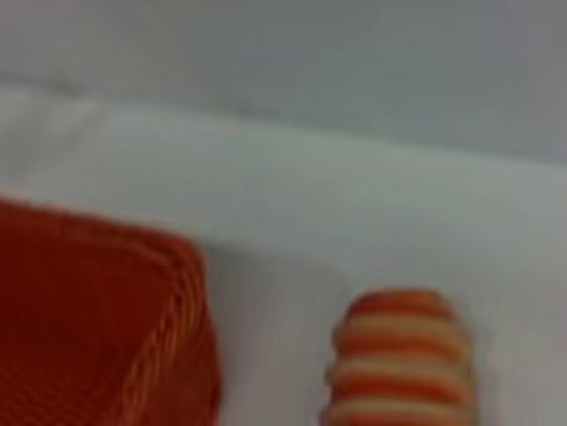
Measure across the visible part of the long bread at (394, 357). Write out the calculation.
Real size ≈ 6.2 cm
Opposite edges: (334, 357), (472, 357)
Apparent size = 472 - 334 = 138 px
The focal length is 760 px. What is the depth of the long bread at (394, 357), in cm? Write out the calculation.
Depth = focal length · real size / apparent size = 760 · 6.2 / 138 = 34.1 cm
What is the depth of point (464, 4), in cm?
36.7
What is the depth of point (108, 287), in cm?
39.0
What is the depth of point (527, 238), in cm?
38.1
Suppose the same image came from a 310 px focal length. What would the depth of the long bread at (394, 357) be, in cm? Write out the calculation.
Depth = focal length · real size / apparent size = 310 · 6.2 / 138 = 13.9 cm
